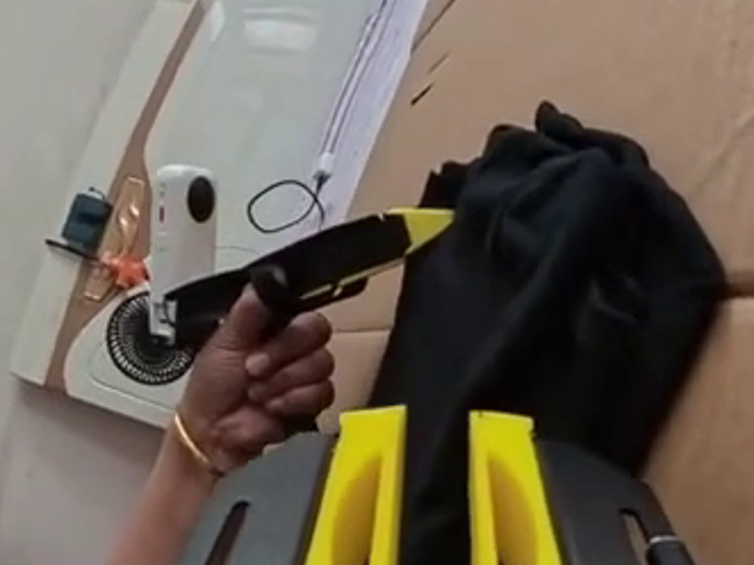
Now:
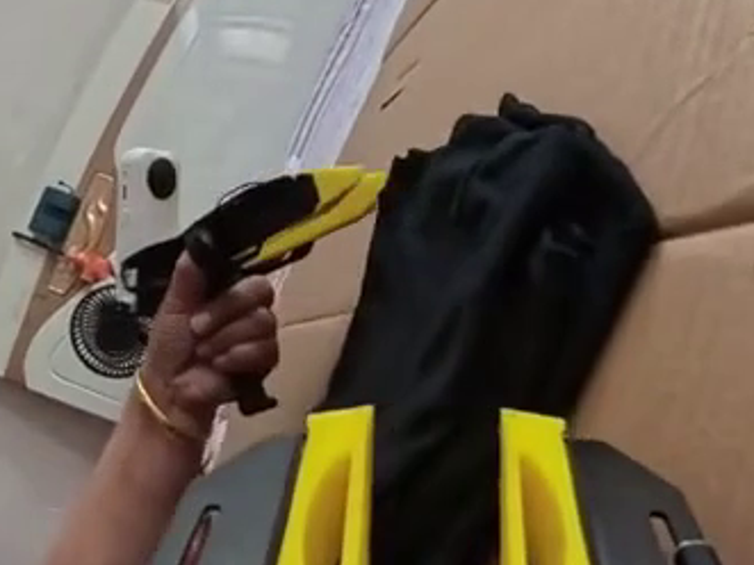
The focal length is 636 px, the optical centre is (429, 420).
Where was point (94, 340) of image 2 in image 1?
[132, 347]
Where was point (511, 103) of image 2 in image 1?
[549, 114]
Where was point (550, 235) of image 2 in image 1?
[598, 290]
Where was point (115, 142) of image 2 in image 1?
[145, 144]
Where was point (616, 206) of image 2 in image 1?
[674, 252]
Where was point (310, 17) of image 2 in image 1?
[337, 7]
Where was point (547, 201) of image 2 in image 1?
[593, 237]
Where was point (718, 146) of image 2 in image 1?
out of view
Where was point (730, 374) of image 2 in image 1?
out of view
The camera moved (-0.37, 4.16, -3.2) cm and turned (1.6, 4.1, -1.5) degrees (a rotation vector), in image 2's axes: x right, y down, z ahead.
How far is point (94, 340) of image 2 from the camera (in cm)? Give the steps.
Match in image 1: (132, 347)
Lens distortion: too large to triangulate
Depth by eye ≈ 156.8 cm
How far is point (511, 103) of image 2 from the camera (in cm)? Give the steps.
Match in image 1: (549, 114)
Lens distortion: too large to triangulate
Depth by eye ≈ 42.2 cm
